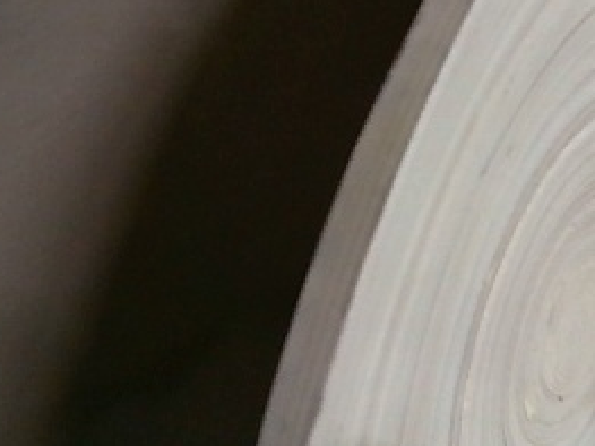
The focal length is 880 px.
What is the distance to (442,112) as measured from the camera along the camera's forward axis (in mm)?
112

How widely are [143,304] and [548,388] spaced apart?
0.124 meters

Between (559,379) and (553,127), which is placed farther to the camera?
(559,379)

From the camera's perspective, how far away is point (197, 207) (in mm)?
140

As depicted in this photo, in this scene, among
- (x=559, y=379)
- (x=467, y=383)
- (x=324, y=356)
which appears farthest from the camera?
(x=559, y=379)

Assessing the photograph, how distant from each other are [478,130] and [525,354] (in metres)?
0.092

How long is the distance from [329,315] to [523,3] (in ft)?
0.207

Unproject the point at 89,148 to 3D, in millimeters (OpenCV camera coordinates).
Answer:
(-28, -10, 122)

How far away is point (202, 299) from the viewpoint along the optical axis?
14.7 cm

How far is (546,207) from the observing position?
0.626ft

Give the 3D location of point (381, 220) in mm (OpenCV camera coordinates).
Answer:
(10, 0, 106)

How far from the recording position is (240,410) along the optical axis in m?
0.163

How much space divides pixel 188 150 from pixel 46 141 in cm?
2.4

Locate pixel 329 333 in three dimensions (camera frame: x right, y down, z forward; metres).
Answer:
(0.004, 0.013, 0.106)

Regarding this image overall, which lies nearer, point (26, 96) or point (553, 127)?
point (26, 96)

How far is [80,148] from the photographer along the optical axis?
121 mm

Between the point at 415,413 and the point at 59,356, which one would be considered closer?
the point at 59,356

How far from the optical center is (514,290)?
190 mm

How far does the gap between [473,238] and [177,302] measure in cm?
5.6

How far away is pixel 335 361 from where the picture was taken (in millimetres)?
106

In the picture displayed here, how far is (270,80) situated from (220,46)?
12 mm

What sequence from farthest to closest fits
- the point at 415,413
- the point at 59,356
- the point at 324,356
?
the point at 415,413 → the point at 59,356 → the point at 324,356

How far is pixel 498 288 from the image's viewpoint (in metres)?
0.182
